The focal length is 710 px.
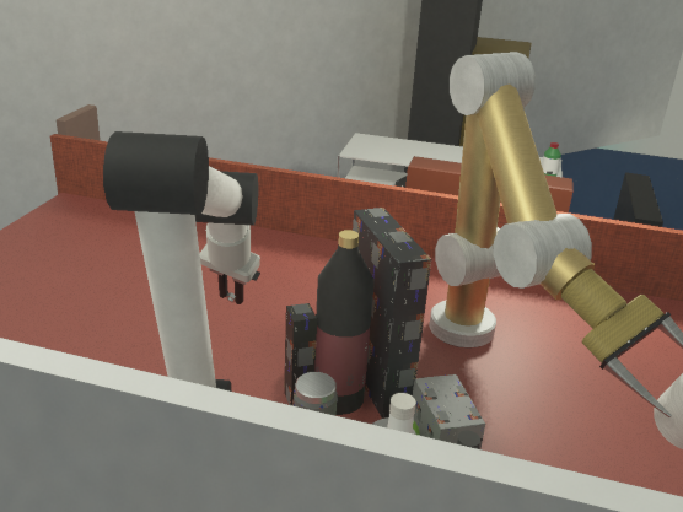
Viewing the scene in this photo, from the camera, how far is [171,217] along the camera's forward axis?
69.9cm

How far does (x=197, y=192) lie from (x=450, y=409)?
0.589m

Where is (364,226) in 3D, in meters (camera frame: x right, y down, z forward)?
(0.037, -0.048, 1.152)

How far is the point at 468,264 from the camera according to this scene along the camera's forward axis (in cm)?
127.7

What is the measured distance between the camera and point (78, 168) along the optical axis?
1838 mm

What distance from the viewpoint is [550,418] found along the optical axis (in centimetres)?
120.2

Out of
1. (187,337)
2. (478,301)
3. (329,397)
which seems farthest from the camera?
(478,301)

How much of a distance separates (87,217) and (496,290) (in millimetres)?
1006

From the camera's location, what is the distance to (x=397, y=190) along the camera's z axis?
1.626 m

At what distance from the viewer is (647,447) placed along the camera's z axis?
1153 mm

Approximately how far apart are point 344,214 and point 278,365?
1.694ft

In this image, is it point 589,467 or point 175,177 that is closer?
point 175,177

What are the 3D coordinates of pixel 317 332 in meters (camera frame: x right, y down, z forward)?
(-0.038, 0.121, 1.131)

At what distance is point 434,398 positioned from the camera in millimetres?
1109

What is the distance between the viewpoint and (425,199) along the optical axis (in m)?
1.618

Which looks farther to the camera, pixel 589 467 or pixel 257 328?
pixel 257 328

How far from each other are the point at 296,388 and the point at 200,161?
0.466 m
